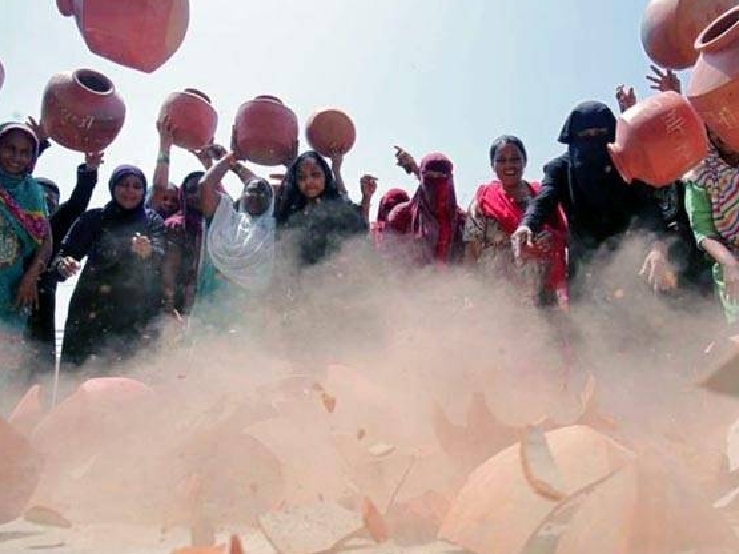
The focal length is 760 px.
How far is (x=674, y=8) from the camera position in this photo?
3586mm

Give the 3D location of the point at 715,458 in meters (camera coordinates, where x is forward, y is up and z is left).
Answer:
(2.49, -0.60, -1.14)

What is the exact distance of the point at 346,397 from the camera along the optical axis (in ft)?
9.29

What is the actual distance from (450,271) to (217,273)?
1.43 m

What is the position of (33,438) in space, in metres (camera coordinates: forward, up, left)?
(2.88, -0.61, 1.26)

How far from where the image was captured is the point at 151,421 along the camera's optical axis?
285 cm

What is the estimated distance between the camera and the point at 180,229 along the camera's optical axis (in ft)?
16.4

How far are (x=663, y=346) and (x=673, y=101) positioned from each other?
1214 millimetres

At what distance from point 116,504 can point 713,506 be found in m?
1.86

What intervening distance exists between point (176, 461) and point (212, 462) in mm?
177

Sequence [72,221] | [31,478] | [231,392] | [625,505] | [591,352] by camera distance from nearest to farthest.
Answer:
[625,505] → [31,478] → [231,392] → [591,352] → [72,221]

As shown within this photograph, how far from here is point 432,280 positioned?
15.1 feet

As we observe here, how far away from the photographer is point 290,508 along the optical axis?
2.17 m

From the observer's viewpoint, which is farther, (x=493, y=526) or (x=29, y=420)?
(x=29, y=420)

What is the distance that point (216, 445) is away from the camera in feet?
8.28

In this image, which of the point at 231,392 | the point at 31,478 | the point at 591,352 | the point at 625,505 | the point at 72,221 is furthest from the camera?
the point at 72,221

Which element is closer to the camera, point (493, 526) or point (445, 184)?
point (493, 526)

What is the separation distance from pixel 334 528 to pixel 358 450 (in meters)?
0.49

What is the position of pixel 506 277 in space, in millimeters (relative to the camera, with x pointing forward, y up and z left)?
(4296, -4, -781)

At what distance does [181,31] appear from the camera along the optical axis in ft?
11.9

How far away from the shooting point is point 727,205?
3.34m

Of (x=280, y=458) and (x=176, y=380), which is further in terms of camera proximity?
(x=176, y=380)

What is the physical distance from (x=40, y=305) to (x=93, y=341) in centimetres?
46
